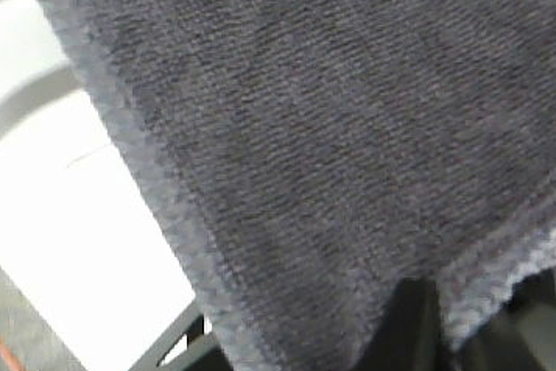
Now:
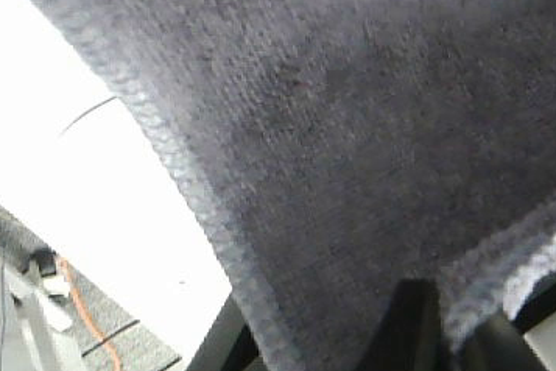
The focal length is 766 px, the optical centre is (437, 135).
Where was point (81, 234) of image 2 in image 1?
[67, 299]
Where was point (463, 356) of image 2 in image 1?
on the gripper
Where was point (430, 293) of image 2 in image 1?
on the gripper
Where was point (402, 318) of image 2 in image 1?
on the gripper
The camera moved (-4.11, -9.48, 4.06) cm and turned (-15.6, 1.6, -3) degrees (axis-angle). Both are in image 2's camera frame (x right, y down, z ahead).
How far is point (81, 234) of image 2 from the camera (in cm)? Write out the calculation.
Match in image 1: (67, 299)
Lens distortion: small
Corrected for the turn = (67, 299) rotated by (15.6, -1.6, 3) degrees = (44, 69)
Parallax in y = 69 - 234 = -165 px
Pixels from centre = 69 - 135 = -66 px
Depth = (focal length * move down - pixels from centre * move ahead) / parallax = (766 * (-9.48) - (-66) * 4.06) / (-165) = (-7261.68 - (-267.96)) / (-165) = -6993.72 / (-165) = 42.4 cm
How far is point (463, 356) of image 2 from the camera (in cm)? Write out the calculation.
Match in image 1: it moves with the camera, so can't triangulate
Depth by eye: about 9.4 cm
